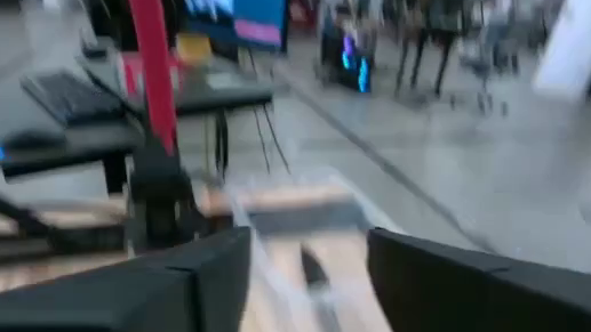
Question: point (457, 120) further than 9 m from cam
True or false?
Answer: false

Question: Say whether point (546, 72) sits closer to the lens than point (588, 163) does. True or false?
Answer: false

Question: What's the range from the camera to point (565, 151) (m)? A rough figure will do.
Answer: I'd say 3.7 m.

